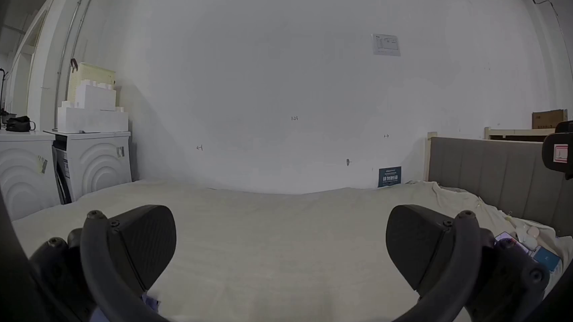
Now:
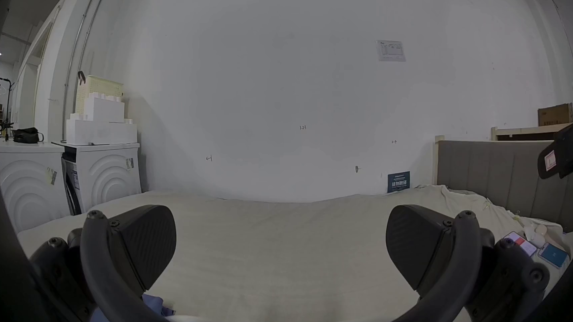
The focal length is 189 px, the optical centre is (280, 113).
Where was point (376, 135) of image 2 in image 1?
[368, 129]
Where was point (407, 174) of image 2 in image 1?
[399, 169]
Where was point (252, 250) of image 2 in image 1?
[239, 240]
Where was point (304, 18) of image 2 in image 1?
[300, 9]
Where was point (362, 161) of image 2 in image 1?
[353, 154]
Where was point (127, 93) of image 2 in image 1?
[119, 81]
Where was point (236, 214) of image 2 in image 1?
[225, 205]
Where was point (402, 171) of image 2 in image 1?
[394, 166]
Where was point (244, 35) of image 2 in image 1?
[238, 25]
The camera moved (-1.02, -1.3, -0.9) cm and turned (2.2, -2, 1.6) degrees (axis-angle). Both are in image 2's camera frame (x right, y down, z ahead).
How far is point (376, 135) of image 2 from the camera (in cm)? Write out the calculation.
Same point in image 1: (368, 129)
Lens distortion: too large to triangulate
Depth by eye ≈ 111.8 cm
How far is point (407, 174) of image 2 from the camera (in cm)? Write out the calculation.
Same point in image 1: (399, 169)
Lens distortion: too large to triangulate
Depth by eye ≈ 105.9 cm
